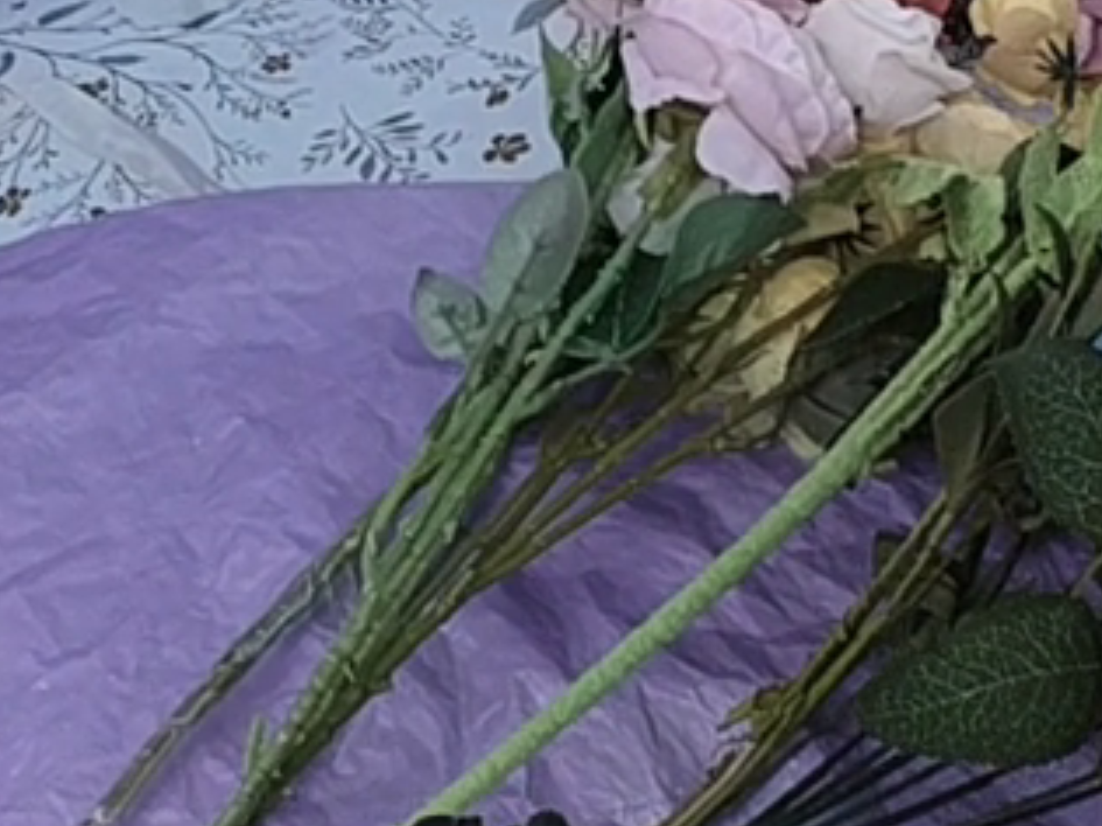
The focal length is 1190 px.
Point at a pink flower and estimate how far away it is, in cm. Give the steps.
Position in the image: (711, 47)
Edge pixels: (646, 4), (820, 161)
Apparent size = sqrt((820 - 646)^2 + (161 - 4)^2) = 234 px
Real size ≈ 6.0 cm
Distance from the camera = focal length * real size / apparent size = 1190 * 6.0 / 234 = 30.5 cm
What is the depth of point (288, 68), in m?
0.49
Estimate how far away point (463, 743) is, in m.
0.26
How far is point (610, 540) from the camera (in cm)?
29.7
